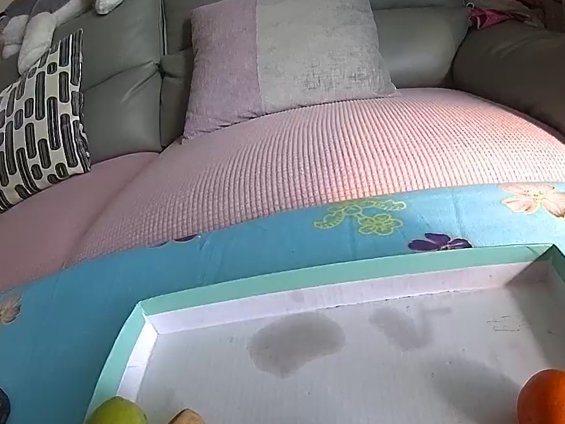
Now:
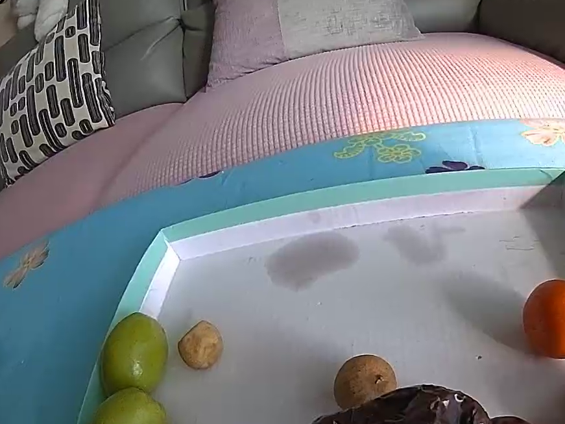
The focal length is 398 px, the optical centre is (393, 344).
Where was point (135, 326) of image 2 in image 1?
[116, 413]
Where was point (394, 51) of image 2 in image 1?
[370, 109]
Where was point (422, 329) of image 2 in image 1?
[415, 421]
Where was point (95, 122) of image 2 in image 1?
[71, 167]
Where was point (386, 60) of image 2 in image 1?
[363, 119]
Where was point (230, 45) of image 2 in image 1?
[208, 96]
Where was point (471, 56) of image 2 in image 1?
[448, 116]
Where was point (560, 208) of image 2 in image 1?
[545, 284]
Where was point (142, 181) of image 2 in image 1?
[116, 238]
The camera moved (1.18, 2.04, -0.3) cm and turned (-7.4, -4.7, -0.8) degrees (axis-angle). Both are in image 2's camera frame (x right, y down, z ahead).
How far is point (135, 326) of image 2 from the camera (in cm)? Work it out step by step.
Match in image 1: (116, 413)
Lens distortion: too large to triangulate
Depth: about 18.0 cm
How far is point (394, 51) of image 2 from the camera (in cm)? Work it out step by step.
Match in image 1: (370, 109)
Lens distortion: too large to triangulate
Depth: about 49.7 cm
